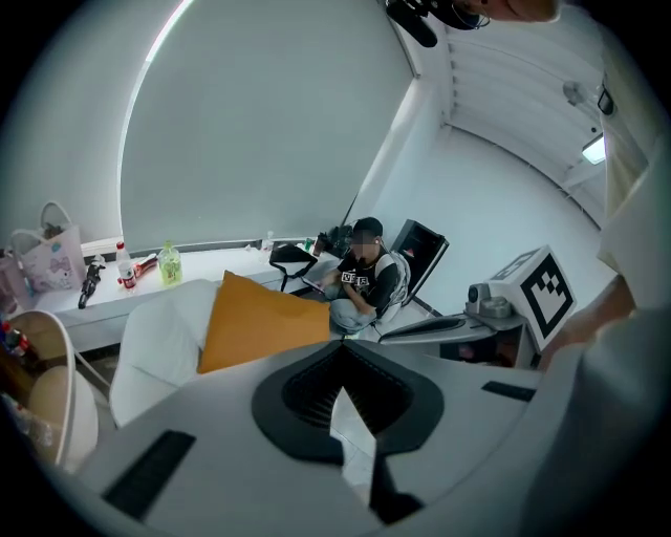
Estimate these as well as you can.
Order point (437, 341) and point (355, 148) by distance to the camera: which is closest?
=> point (437, 341)
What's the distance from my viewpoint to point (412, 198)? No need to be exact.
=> 82 inches
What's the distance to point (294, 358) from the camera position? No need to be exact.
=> 3 inches
